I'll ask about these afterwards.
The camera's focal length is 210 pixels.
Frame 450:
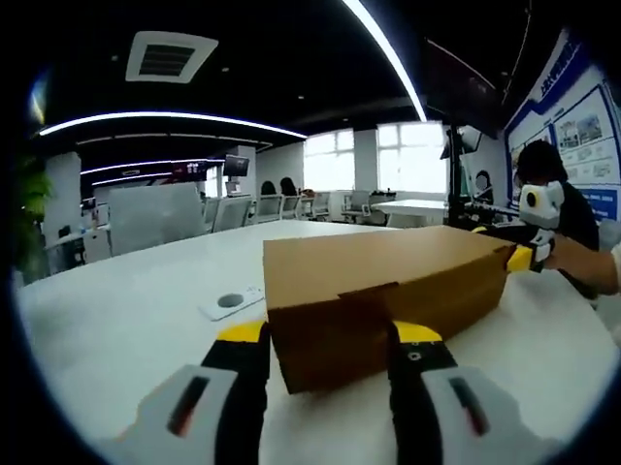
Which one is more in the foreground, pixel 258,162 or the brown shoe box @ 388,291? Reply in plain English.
For pixel 258,162 versus the brown shoe box @ 388,291, closer to the camera is the brown shoe box @ 388,291.

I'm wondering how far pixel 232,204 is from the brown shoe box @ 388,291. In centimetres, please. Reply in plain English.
Straight-line distance, the brown shoe box @ 388,291 to pixel 232,204: 104.1cm.

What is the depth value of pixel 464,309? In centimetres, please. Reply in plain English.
Pixel 464,309 has a depth from the camera of 16.3cm.

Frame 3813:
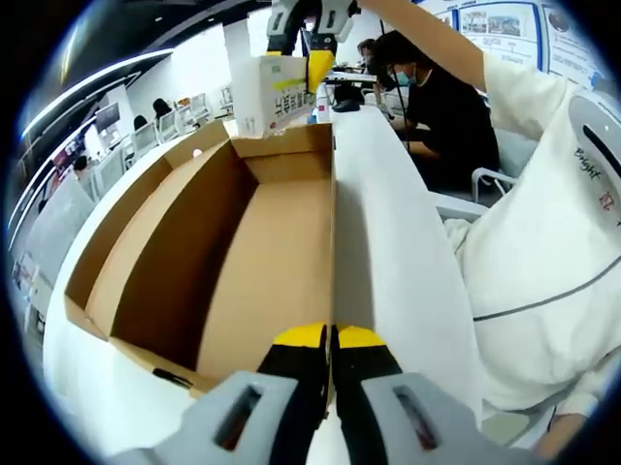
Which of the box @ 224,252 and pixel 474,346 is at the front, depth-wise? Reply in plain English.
For the box @ 224,252 versus pixel 474,346, closer to the camera is pixel 474,346.

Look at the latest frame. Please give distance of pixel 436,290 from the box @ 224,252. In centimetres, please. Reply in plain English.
The actual distance between pixel 436,290 and the box @ 224,252 is close to 24.6cm.

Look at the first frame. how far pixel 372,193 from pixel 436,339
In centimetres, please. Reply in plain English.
distance from pixel 372,193 to pixel 436,339 is roughly 484.1cm

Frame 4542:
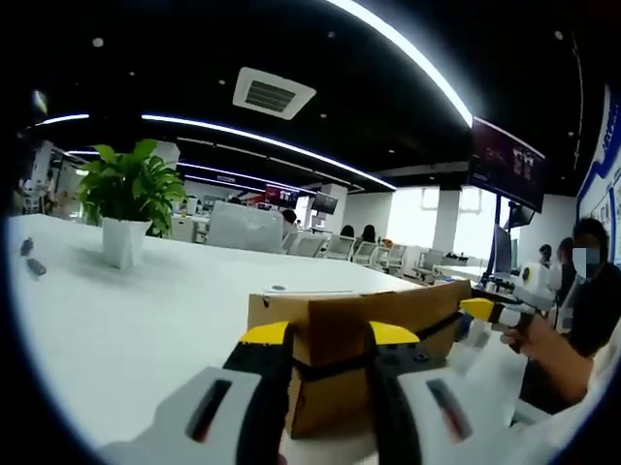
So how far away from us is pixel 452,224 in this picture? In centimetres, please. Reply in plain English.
The distance between the lens and pixel 452,224 is 439.1cm.

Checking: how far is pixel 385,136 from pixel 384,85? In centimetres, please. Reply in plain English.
Pixel 385,136 and pixel 384,85 are 135.1cm apart.

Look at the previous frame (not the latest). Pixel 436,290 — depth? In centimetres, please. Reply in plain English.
The camera is separated from pixel 436,290 by 18.3cm.

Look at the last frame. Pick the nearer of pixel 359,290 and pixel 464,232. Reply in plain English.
Comparing pixel 359,290 and pixel 464,232, the smaller distance from the camera belongs to pixel 359,290.

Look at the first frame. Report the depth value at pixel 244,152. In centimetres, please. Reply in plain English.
Relative to the camera, pixel 244,152 sits at a depth of 601.7cm.

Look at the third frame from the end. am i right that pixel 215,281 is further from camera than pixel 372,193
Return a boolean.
False

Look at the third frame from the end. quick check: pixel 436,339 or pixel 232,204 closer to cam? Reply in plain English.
Between pixel 436,339 and pixel 232,204, the lens is nearest to pixel 436,339.

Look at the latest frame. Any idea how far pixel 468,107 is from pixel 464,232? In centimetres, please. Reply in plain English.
distance from pixel 468,107 to pixel 464,232 is roughly 334.9cm

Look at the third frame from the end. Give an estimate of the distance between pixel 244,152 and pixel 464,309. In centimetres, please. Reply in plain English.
Measured point to point, pixel 244,152 and pixel 464,309 are 708.4cm apart.

